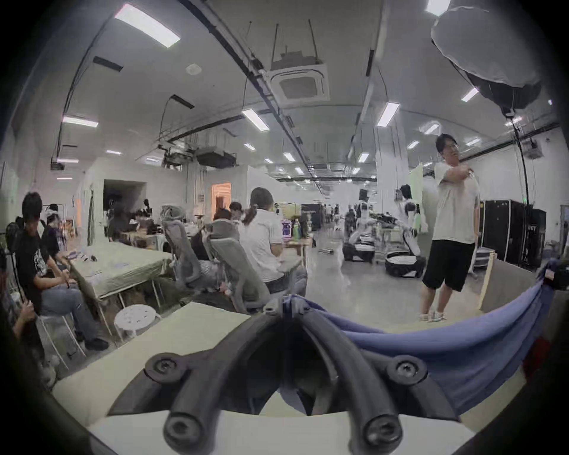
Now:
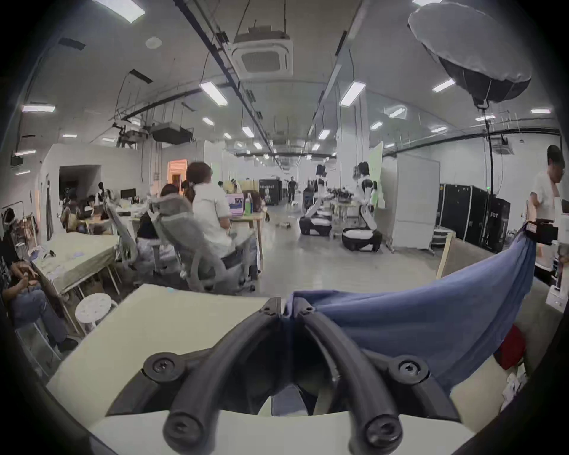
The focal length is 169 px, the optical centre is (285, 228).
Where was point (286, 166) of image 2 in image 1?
[327, 190]
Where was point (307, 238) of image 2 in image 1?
[350, 264]
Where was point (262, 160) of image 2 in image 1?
[303, 185]
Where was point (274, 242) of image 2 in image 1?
[315, 268]
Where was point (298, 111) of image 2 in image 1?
[336, 135]
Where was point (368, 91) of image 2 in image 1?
[402, 110]
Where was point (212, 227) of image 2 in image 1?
[263, 252]
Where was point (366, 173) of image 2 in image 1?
[409, 196]
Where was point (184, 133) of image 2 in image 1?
[227, 158]
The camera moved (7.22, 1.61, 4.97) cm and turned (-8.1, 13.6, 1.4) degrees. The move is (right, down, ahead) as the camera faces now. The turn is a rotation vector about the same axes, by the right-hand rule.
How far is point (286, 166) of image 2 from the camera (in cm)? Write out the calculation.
In image 1: (327, 190)
Lens distortion: small
Corrected for the turn = (327, 190) rotated by (8.1, -13.6, -1.4) degrees = (286, 165)
Parallax in y = 165 - 166 = -1 px, too small to triangulate
Estimated depth ≈ 732.2 cm
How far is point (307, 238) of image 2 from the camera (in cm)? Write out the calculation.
In image 1: (350, 264)
Lens distortion: small
Corrected for the turn = (350, 264) rotated by (8.1, -13.6, -1.4) degrees = (307, 237)
Parallax in y = 237 - 238 = -1 px, too small to triangulate
Estimated depth ≈ 350.7 cm
